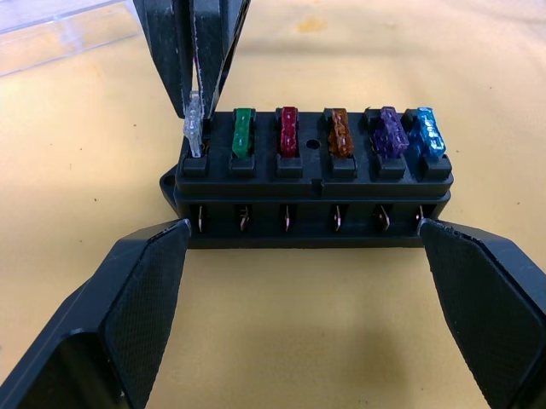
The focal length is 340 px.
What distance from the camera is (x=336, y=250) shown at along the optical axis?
4.87 inches

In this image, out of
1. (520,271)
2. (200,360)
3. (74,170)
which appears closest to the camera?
(520,271)

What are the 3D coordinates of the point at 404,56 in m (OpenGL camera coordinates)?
(0.079, 0.087, -0.196)

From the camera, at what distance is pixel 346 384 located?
95 millimetres

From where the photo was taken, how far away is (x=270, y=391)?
95 millimetres

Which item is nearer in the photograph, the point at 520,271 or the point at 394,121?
the point at 520,271

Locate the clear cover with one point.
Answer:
(60, 38)

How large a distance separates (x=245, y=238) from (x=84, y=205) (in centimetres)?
6.8

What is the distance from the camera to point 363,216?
0.394 feet

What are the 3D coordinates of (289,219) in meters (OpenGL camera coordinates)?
(0.007, -0.006, -0.121)

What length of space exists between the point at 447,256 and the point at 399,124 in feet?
0.17

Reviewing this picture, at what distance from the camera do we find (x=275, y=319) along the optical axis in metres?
0.11

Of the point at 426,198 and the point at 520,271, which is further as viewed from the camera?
the point at 426,198

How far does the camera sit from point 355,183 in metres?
0.11

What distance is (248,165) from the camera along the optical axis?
4.20 inches

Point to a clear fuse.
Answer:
(194, 123)

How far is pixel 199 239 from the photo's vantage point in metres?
0.12

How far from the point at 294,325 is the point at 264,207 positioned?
4.0 cm

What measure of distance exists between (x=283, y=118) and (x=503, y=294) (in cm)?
8.1
